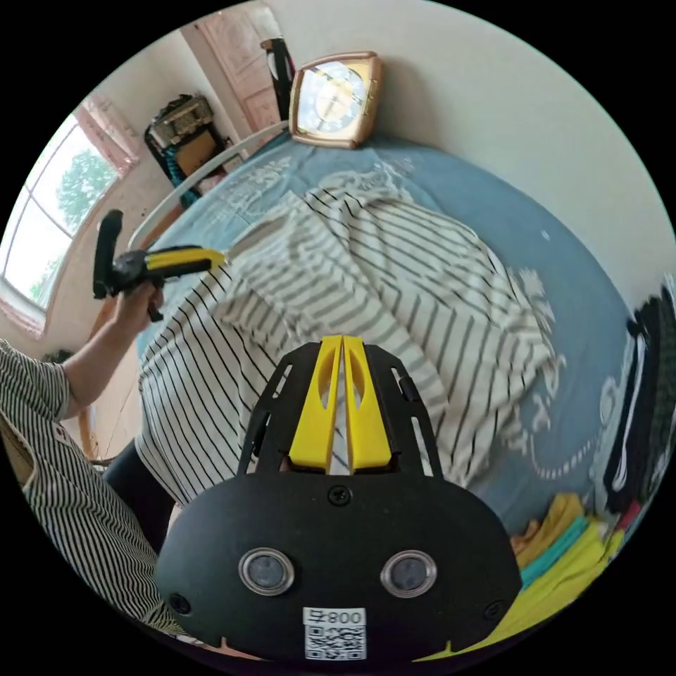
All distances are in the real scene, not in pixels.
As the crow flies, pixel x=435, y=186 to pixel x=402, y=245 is 25.2 centimeters.
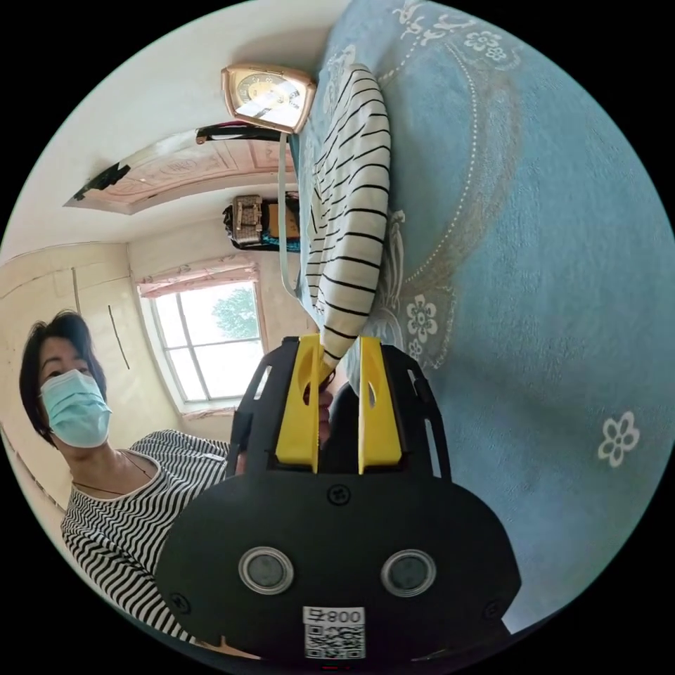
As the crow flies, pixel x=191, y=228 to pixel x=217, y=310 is 162.5 centimeters.
